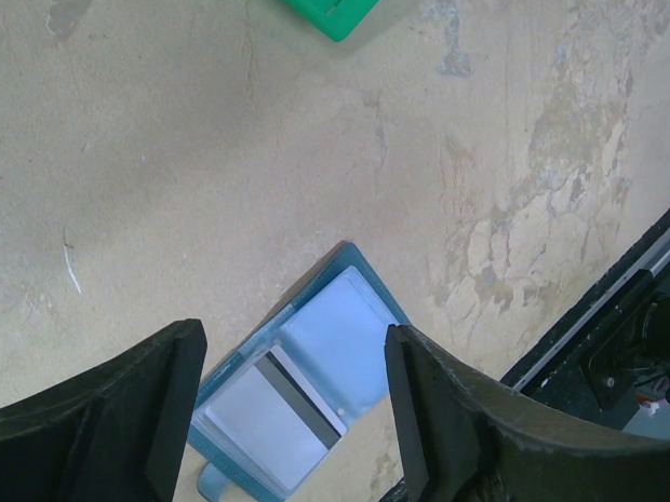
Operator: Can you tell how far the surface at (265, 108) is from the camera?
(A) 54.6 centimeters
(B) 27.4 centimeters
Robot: B
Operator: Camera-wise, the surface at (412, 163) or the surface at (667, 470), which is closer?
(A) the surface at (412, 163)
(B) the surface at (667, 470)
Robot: B
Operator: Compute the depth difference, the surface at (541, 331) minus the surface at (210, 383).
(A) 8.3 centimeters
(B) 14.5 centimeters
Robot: B
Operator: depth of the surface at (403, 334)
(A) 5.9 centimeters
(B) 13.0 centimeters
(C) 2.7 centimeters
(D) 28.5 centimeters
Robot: B
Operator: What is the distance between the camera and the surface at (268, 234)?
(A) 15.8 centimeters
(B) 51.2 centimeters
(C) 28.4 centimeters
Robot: C
